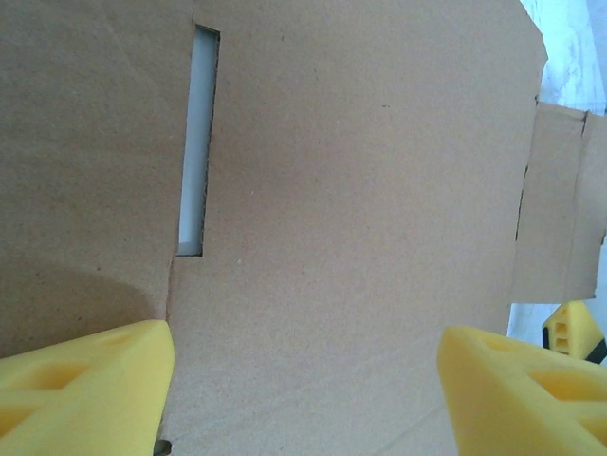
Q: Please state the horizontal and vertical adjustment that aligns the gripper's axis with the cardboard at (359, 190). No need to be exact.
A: Right 2 cm / up 1 cm.
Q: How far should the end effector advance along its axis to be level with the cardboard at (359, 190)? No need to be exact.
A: 7 cm.
